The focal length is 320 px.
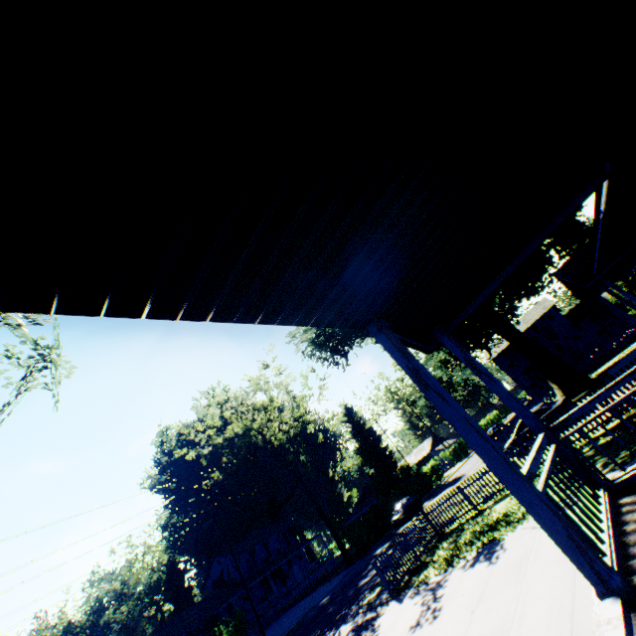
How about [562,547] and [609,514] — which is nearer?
[562,547]

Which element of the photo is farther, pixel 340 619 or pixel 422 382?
pixel 340 619

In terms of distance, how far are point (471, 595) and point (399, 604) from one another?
442 cm

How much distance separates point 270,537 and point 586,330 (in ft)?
166

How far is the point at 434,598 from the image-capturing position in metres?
9.09

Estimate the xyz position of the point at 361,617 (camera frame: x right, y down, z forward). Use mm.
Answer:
(1683, 11667, 12383)

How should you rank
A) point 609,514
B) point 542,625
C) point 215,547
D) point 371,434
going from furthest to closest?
point 215,547
point 371,434
point 542,625
point 609,514

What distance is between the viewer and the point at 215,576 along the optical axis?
45.6 m

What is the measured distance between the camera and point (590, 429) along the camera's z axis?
12.3m

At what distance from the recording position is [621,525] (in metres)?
3.77

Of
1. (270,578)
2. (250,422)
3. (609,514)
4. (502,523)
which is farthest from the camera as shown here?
(270,578)

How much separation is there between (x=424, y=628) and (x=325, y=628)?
10499mm

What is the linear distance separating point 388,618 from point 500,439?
23741 mm

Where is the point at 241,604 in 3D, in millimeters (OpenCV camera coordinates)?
(-9361, 35302, 39156)

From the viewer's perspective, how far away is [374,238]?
10.2ft

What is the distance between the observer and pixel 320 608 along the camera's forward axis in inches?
840

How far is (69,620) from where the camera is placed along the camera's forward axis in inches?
2440

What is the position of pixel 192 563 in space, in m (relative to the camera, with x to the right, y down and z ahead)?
(-24.56, 48.05, 62.12)

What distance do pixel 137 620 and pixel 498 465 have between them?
108880 millimetres

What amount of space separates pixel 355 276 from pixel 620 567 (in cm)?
386

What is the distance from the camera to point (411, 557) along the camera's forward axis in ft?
49.7

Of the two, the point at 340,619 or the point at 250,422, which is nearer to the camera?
the point at 340,619

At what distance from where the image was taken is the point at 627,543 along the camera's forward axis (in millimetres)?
3408
